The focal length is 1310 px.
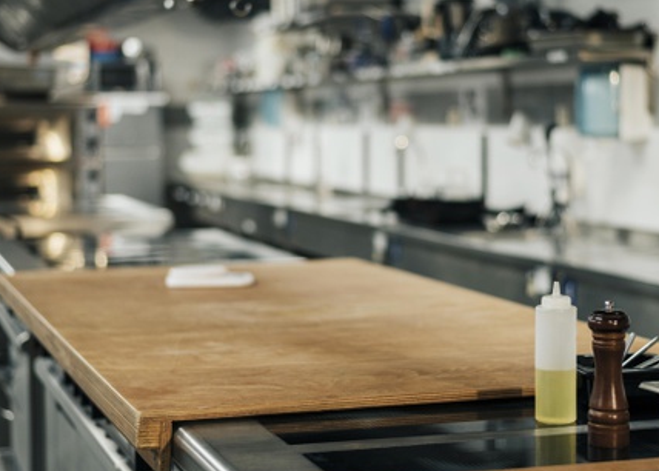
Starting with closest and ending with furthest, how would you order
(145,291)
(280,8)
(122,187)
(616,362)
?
(616,362) < (145,291) < (280,8) < (122,187)

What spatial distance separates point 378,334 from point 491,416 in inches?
32.0

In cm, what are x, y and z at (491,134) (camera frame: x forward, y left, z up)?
(692, -86, 53)

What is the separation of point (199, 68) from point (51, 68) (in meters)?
3.41

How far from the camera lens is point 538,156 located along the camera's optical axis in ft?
21.0

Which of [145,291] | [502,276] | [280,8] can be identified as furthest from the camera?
[280,8]

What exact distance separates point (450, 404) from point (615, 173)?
369cm

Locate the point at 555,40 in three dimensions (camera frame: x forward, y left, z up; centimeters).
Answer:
(538, -93, 80)

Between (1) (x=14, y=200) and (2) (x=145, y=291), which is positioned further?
(1) (x=14, y=200)

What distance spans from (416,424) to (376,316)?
1.16 metres

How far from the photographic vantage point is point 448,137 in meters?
7.48

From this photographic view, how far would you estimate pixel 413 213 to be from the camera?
6.37 metres

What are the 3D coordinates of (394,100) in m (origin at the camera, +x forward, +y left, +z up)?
(8.21, -0.41, 0.85)

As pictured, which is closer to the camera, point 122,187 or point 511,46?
point 511,46

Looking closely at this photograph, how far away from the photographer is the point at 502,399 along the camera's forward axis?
2.30 m

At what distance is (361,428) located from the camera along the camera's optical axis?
2.09 meters

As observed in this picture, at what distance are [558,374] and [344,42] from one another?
6.35m

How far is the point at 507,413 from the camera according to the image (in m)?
2.19

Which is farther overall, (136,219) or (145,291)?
(136,219)

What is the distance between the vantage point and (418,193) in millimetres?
7624

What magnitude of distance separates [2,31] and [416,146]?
2.59 meters

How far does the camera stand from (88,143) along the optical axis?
28.5ft

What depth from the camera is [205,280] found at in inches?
152
